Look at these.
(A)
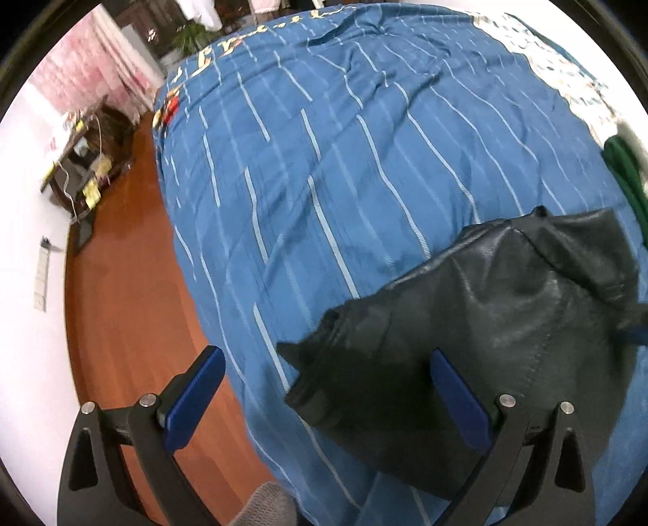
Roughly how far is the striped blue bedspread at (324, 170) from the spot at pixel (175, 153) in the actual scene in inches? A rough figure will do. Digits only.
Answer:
10
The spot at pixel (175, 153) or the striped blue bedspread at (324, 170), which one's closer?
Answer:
striped blue bedspread at (324, 170)
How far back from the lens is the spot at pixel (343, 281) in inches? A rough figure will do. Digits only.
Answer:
8
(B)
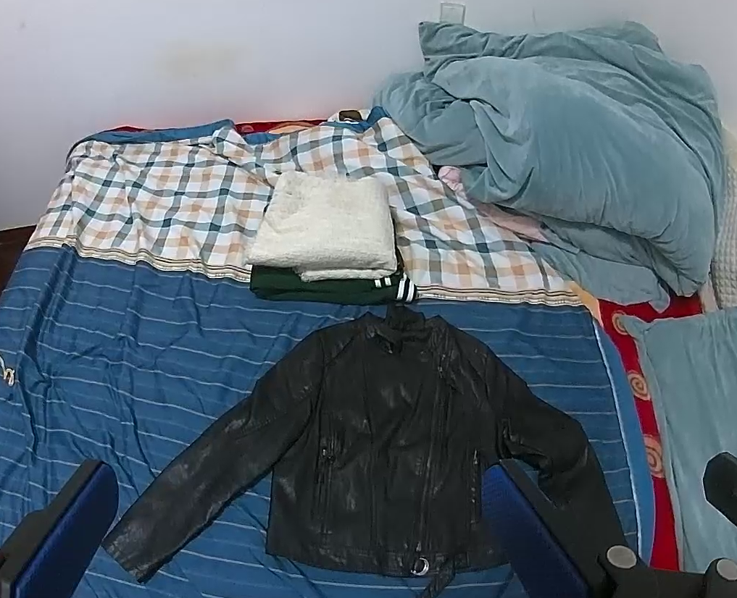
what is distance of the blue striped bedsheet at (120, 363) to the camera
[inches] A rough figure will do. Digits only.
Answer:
32
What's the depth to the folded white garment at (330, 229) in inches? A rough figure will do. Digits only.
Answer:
36
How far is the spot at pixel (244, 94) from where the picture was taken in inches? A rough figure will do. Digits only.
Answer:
55
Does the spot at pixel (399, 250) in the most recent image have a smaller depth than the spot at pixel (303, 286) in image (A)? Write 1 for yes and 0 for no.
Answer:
0
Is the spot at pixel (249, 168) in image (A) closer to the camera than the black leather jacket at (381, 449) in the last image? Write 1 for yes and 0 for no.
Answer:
1
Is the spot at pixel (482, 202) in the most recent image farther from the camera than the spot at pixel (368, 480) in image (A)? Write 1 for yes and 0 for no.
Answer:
1
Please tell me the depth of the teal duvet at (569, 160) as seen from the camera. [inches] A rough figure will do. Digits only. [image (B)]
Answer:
36
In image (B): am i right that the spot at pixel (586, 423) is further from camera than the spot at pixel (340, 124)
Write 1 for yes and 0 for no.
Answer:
0
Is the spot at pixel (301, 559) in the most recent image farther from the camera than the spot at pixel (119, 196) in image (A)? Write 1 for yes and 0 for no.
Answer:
0
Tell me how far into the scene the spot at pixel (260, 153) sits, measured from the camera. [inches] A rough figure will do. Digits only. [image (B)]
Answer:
52
